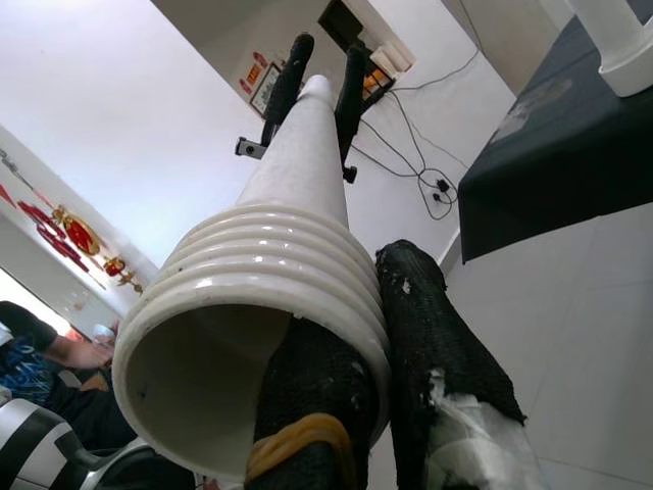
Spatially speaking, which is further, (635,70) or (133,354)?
(635,70)

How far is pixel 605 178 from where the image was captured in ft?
1.41

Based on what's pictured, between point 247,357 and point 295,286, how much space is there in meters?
0.05

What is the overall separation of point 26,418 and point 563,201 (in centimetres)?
54.7

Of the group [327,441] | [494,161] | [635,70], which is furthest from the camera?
[494,161]

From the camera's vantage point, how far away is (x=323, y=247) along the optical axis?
0.07m

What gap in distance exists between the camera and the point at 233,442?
82 millimetres

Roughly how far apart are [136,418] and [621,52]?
49.0cm

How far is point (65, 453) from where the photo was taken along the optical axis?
0.27 meters

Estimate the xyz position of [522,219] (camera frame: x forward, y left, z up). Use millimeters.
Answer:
(521, -253, 25)

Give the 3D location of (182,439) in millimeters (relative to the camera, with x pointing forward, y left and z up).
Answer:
(77, 27, -38)

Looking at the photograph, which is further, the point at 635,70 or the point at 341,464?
the point at 635,70

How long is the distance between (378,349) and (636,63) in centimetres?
46.3

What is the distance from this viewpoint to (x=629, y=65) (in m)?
0.39

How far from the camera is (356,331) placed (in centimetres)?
6.1

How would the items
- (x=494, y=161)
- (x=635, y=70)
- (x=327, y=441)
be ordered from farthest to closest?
1. (x=494, y=161)
2. (x=635, y=70)
3. (x=327, y=441)

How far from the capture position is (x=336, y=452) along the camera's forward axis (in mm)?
61

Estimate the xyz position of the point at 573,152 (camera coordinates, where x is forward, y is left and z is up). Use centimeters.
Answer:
(44.6, -27.4, 9.6)

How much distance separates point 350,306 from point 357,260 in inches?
0.59

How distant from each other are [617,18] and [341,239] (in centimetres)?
44.3

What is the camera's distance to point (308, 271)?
2.52 inches

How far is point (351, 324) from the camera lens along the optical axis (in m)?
0.06

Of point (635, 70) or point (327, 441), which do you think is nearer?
point (327, 441)
